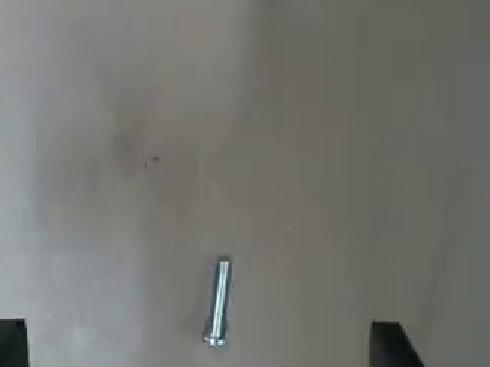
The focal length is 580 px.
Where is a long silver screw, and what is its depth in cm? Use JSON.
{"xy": [216, 334], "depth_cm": 22.6}
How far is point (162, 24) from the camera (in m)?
0.207
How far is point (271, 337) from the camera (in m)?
0.229
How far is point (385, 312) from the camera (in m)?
0.228
